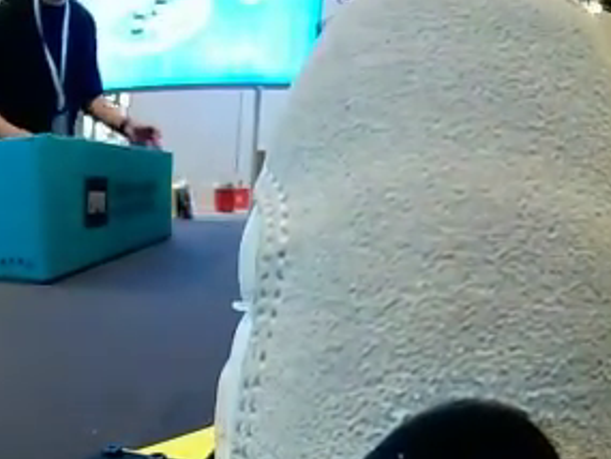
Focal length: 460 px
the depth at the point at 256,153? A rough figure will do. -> 70 inches.
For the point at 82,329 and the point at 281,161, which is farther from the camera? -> The point at 82,329.
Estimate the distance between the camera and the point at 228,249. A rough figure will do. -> 25 inches.
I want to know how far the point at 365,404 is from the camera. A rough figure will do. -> 2 inches.
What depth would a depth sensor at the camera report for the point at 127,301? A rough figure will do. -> 14 inches.
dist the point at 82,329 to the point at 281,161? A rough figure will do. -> 11 inches.
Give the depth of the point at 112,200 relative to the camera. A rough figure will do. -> 21 inches.
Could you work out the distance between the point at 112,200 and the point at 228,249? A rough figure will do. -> 7 inches.
